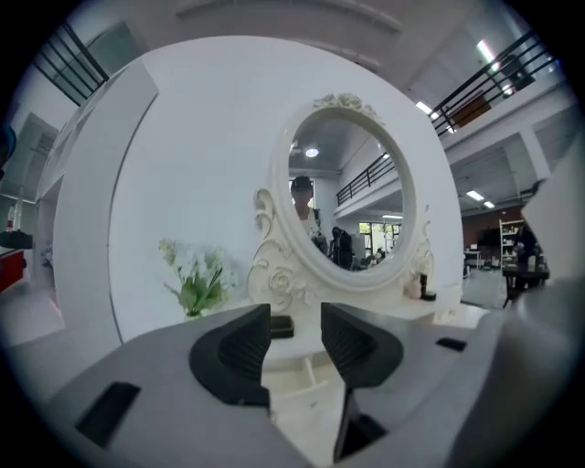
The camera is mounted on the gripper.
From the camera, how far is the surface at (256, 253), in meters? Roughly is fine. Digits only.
0.33
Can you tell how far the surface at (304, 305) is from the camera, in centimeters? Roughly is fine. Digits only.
34
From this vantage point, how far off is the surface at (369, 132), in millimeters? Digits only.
446
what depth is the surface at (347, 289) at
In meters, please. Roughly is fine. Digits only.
0.34
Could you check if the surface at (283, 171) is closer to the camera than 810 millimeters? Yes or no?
yes
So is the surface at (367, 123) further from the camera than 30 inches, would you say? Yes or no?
no
